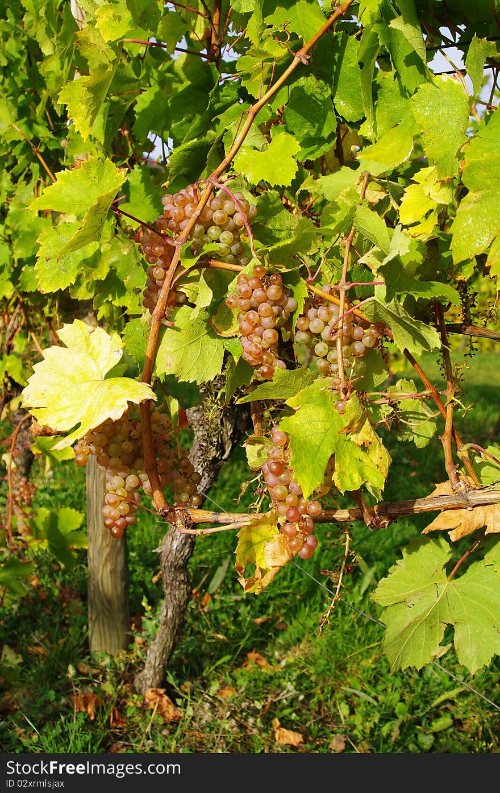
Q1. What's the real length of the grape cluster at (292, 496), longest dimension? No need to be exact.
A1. 4 inches

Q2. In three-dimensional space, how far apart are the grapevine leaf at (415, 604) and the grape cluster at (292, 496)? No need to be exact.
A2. 7 inches

